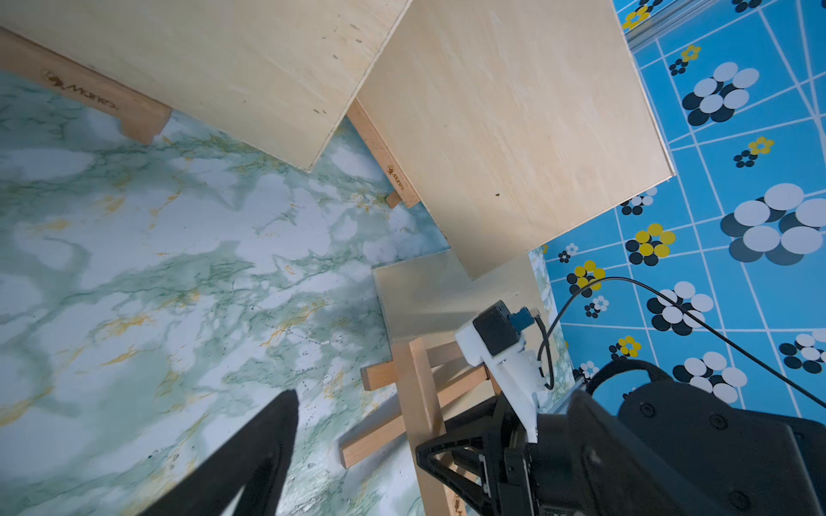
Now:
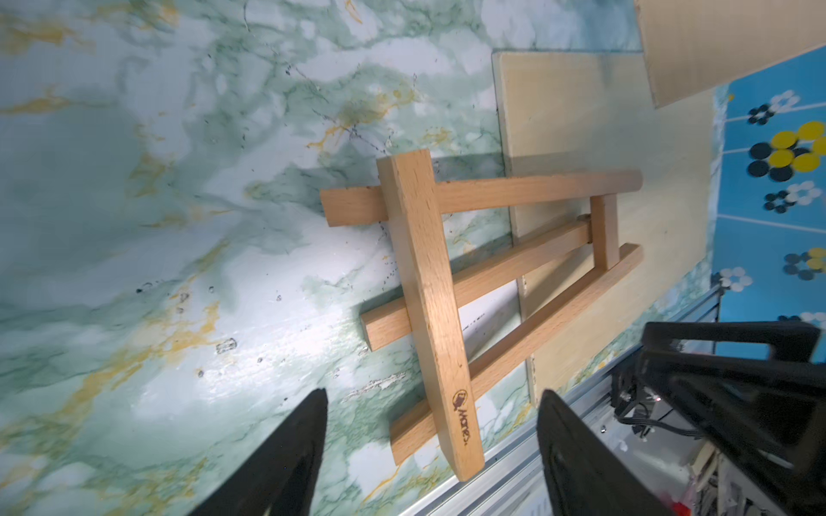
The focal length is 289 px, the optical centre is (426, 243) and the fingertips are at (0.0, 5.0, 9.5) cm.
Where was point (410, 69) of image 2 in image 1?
[321, 289]
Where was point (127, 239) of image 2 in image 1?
[149, 423]
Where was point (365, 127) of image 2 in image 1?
[295, 326]
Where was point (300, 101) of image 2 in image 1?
[258, 322]
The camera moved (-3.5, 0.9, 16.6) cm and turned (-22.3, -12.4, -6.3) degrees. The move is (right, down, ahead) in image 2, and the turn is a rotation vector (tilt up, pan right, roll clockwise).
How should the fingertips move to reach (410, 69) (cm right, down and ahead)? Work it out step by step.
In image 1: (321, 289)
Lens distortion: small, but non-square pixels can throw off triangulation
Estimated depth ≈ 18.5 cm
Right of the camera ≈ -1.1 cm
Down from the camera ≈ -10.4 cm
Offset = (right, down, depth) - fingertips = (-1.1, -10.4, 18.5) - (0.0, 5.0, 9.5) = (-1.1, -15.4, 9.0) cm
Would the fingertips close on that exact spot? no
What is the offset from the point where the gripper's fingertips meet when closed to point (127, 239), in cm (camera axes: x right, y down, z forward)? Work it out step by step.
In image 1: (149, 423)
Lens distortion: small
Without the rotation = (149, 423) rotated by (22.3, 12.4, 6.3) degrees = (264, 258)
Disparity in x = 264 - 127 = 137 px
Pixels from centre = 264 - 426 = -162 px
Depth = (focal length × move right - pixels from centre × move ahead) / disparity = (289 × (-3.5) - (-162) × 16.6) / 137 = (-1011.5 - (-2689.2)) / 137 = 1677.7 / 137 = 12.2 cm
Right of the camera = (x - centre x) × depth / focal length = (127 - 426) × 12.2 / 289 = -12.6 cm
Down from the camera = (y - centre y) × depth / focal length = (239 - 243) × 12.2 / 289 = -0.2 cm
Offset = (right, down, depth) - fingertips = (-12.6, -0.2, 12.2) - (0.0, 5.0, 9.5) = (-12.6, -5.2, 2.7) cm
Would the fingertips close on that exact spot? no
